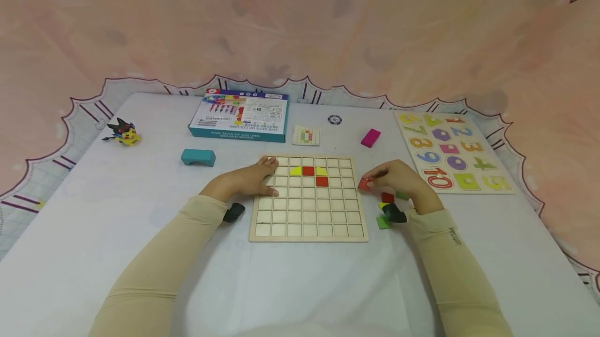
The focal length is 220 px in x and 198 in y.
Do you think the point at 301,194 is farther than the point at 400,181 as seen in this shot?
Yes

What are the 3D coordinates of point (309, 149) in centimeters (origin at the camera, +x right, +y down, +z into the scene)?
(0.7, -5.3, 55.3)

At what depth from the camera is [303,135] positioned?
58.1 cm

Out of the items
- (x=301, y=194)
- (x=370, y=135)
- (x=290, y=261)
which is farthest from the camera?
(x=370, y=135)

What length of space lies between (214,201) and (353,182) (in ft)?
0.954

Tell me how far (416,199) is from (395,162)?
9.1 cm

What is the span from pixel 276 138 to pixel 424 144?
388 mm

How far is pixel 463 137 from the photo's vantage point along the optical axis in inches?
24.25

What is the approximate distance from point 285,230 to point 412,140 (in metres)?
0.422

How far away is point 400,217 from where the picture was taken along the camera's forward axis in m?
0.412

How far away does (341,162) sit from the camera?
535 millimetres

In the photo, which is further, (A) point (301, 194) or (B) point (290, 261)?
(A) point (301, 194)

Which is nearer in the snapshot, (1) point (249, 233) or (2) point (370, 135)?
(1) point (249, 233)

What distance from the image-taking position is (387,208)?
0.429 metres

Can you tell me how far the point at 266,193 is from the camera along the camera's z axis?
450mm

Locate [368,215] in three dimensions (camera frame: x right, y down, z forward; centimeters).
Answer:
(12.8, 10.5, 45.7)

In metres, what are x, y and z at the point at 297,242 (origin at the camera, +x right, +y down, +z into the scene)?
(-0.016, 0.151, 0.413)

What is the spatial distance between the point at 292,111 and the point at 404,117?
32.4 centimetres

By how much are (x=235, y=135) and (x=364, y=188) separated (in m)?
0.328

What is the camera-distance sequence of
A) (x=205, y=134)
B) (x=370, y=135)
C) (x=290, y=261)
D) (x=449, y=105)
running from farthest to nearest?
(x=449, y=105) > (x=370, y=135) > (x=205, y=134) > (x=290, y=261)

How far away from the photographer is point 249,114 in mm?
560

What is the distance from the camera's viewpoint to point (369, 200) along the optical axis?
478mm

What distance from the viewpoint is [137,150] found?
0.505 m
